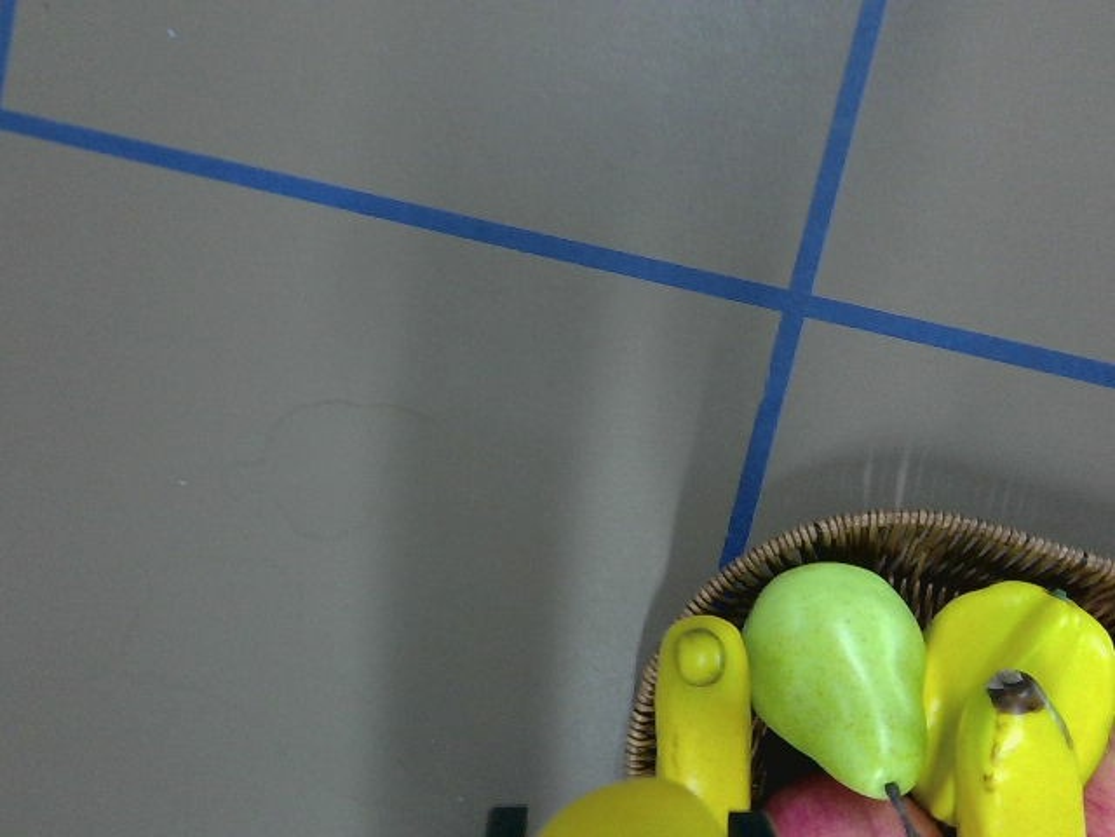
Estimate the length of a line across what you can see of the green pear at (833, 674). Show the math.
True size: about 7.8 cm
Edge pixels: (831, 563), (836, 778)
Apparent size = sqrt((836 - 831)^2 + (778 - 563)^2) = 215 px
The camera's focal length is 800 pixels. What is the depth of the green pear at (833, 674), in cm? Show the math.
Depth = focal length * true size / apparent size = 800 * 7.8 / 215 = 29.0 cm
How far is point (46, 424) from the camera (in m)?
0.407
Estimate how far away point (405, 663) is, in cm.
39.6
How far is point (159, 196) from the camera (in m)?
0.392
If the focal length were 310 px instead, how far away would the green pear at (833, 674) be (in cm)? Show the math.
Depth = focal length * true size / apparent size = 310 * 7.8 / 215 = 11.2 cm
